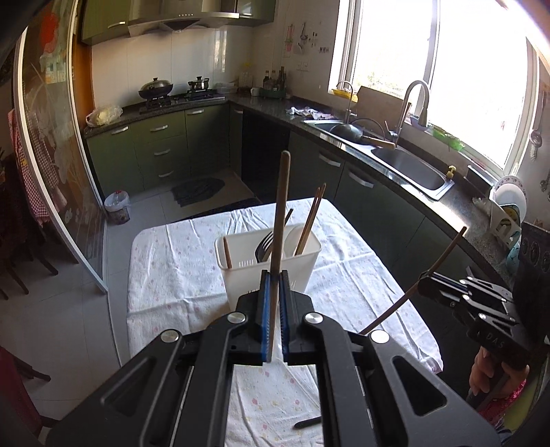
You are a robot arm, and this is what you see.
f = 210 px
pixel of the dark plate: dark plate not found
